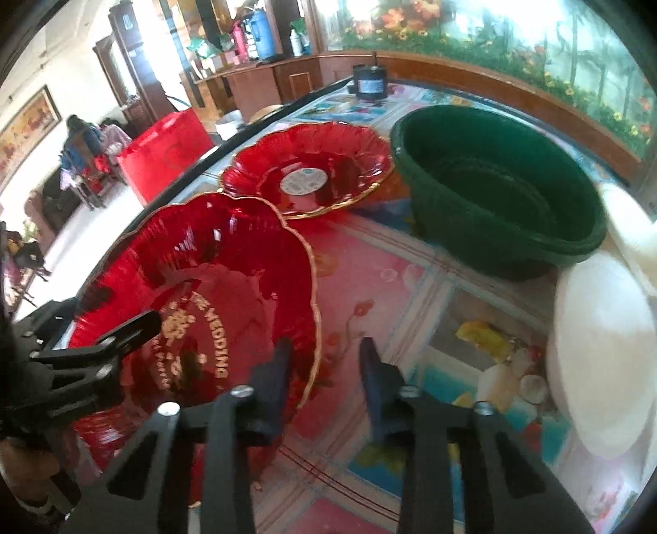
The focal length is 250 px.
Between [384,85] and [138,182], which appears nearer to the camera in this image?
[384,85]

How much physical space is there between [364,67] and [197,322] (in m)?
0.447

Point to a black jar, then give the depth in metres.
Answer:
[370,82], 0.324 metres

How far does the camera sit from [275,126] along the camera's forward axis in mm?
326

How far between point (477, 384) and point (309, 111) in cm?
41.3

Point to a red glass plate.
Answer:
[230, 263]

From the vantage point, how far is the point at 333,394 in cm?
13.0

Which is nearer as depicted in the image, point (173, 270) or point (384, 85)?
point (173, 270)

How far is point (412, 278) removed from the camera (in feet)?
0.526

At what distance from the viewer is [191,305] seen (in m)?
0.158

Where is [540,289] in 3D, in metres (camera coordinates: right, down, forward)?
(0.159, 0.008, 0.138)

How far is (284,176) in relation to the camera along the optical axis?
24.2cm

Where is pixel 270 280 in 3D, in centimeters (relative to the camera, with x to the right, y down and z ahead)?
(-3.4, 0.1, 15.3)

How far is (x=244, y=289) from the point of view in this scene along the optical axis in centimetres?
16.1

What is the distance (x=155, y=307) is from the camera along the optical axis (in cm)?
16.0

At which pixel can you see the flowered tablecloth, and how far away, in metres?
(411, 288), 0.157 metres

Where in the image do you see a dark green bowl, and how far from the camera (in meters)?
[493, 185], 0.197 meters

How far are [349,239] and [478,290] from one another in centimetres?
10.0

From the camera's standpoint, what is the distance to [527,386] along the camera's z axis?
0.108m

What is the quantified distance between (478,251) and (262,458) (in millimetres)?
174

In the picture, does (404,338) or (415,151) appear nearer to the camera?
(404,338)
